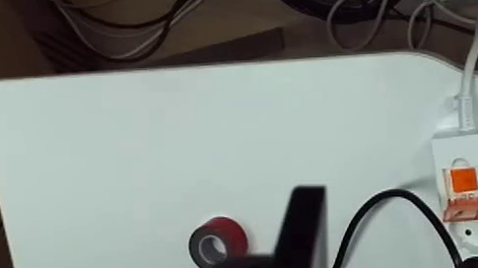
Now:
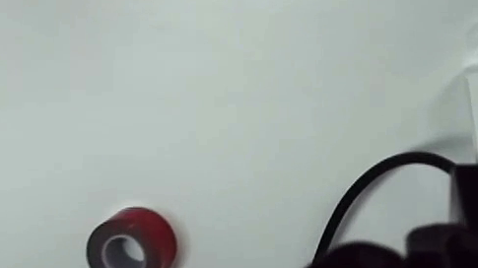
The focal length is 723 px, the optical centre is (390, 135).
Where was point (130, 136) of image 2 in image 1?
[217, 169]
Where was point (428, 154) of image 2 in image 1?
[404, 191]
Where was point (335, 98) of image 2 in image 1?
[351, 148]
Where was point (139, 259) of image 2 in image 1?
[222, 252]
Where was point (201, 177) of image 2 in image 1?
[263, 198]
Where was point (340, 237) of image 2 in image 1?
[355, 243]
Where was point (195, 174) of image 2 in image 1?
[259, 196]
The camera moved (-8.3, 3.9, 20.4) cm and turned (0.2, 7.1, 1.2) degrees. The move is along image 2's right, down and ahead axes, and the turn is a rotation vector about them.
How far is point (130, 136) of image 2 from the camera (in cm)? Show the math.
Same point in image 1: (217, 169)
Lens distortion: small
Without the rotation = (217, 169) rotated by (-0.2, -7.1, -1.2) degrees = (120, 178)
Shift in y = 178 − 136 = 42 px
Pixels from centre = 178 − 135 = 43 px
Depth = (focal length × move down − pixels from centre × move ahead) / shift = (723 × 3.9 − 43 × 20.4) / 42 = (2819.7 − 877.2) / 42 = 1942.5 / 42 = 46.2 cm
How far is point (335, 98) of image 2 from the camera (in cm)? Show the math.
Same point in image 1: (351, 148)
Lens distortion: small
Without the rotation = (351, 148) rotated by (-0.2, -7.1, -1.2) degrees = (260, 153)
Shift in x = 260 − 335 = -75 px
Pixels from centre = 260 − 390 = -130 px
Depth = (focal length × move right − pixels from centre × move ahead) / shift = (723 × (-8.3) − (-130) × 20.4) / (-75) = (-6000.9 − (-2652)) / (-75) = -3348.9 / (-75) = 44.7 cm
